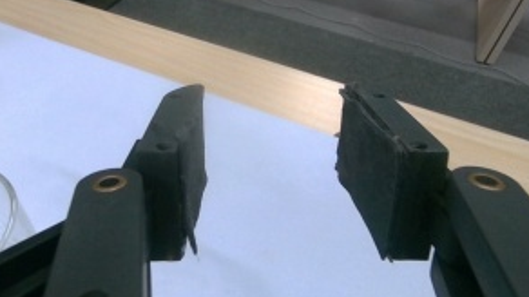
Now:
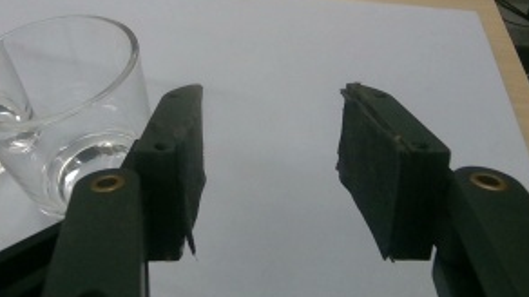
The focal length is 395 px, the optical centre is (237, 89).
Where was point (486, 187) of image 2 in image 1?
on the gripper
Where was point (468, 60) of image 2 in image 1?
out of view
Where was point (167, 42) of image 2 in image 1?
[293, 228]
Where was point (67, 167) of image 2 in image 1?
out of view
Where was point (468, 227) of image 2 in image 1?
on the gripper
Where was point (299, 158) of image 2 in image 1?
out of view
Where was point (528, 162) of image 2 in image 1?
out of view
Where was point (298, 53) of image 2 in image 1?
hidden
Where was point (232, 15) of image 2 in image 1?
hidden
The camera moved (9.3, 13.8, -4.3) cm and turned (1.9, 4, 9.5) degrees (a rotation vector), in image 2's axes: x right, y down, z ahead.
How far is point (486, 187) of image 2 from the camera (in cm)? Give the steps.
Same point in image 1: it moves with the camera, so can't triangulate
Depth by eye ~ 6.6 cm
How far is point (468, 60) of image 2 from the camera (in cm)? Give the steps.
Same point in image 1: out of view, so can't triangulate
Depth by eye ~ 28.5 cm
